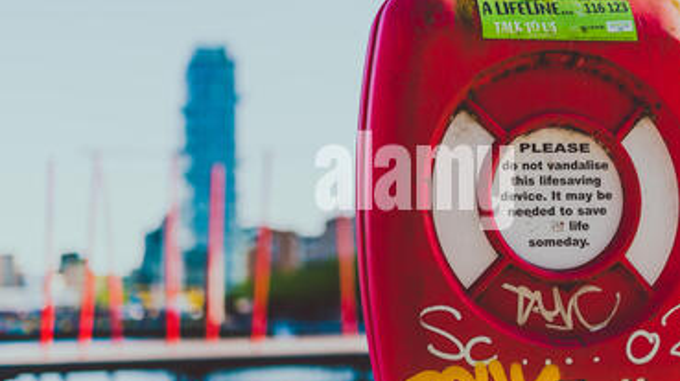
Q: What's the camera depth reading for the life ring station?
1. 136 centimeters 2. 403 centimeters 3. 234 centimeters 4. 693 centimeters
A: 3.
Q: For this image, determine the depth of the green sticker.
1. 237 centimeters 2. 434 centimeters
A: 1.
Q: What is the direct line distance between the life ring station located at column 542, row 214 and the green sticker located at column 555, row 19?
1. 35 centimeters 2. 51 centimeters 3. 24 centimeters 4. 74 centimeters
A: 1.
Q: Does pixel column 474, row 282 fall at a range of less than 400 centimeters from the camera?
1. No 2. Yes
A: 2.
